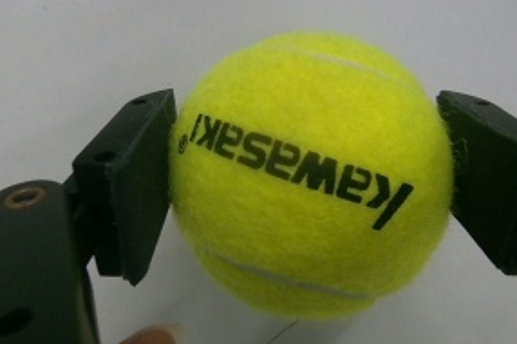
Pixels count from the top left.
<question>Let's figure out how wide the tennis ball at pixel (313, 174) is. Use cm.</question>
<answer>Around 6.6 cm.</answer>
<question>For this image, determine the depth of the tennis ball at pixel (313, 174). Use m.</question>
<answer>Around 0.079 m.</answer>
